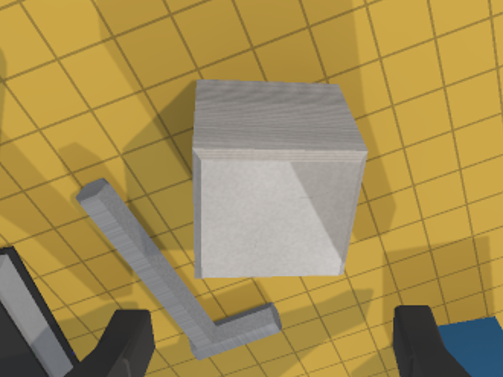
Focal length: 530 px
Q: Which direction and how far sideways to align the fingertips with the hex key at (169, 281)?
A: Left: 2.7 cm.
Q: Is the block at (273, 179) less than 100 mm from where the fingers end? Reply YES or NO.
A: YES.
